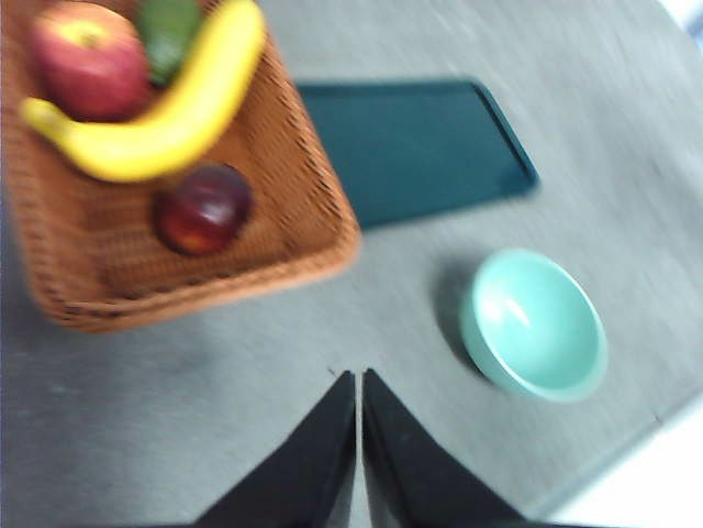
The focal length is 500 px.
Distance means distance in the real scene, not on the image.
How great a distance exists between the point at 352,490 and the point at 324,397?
0.073ft

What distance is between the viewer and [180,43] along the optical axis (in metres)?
0.374

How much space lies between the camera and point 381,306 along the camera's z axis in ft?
1.329

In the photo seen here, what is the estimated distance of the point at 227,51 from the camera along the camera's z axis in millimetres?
371

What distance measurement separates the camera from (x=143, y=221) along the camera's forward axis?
0.350 meters

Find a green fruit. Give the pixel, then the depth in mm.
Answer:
(168, 33), 369 mm

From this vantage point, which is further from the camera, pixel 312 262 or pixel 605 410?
pixel 605 410

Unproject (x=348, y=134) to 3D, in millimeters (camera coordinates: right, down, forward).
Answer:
(-10, -123, 472)

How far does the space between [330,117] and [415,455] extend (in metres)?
0.429

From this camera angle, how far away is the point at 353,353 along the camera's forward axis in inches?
14.83

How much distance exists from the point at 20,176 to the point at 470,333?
1.023 ft

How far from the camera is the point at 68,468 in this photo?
0.280 m

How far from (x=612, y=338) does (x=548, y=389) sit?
0.519 feet

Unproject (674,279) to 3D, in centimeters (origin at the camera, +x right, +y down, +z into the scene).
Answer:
(35.7, 1.7, 56.9)

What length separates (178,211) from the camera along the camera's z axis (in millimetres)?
312

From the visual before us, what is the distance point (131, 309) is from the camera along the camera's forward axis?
269mm

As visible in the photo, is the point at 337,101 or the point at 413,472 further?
the point at 337,101

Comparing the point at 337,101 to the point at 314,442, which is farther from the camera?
the point at 337,101
